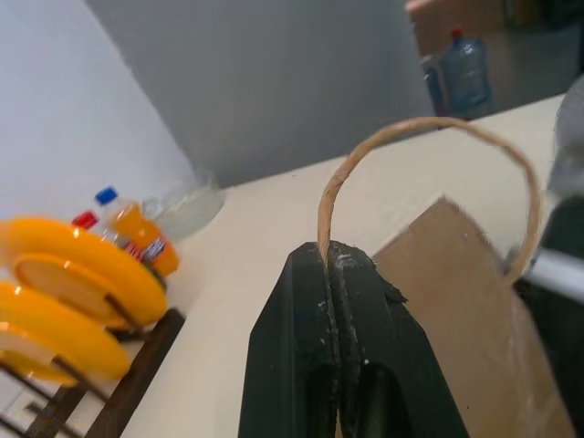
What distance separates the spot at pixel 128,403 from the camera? ~0.347 m.
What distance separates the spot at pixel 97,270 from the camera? ~0.361 m.
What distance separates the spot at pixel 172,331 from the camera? ~0.414 m.
